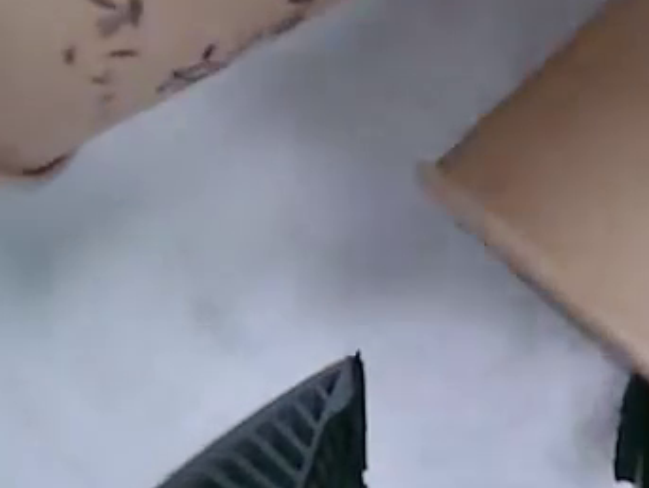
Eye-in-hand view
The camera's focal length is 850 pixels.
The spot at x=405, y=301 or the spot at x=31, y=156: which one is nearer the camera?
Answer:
The spot at x=31, y=156.
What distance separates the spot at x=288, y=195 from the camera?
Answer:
16.9 cm.
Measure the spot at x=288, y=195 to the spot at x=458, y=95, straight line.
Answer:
3.9 cm.
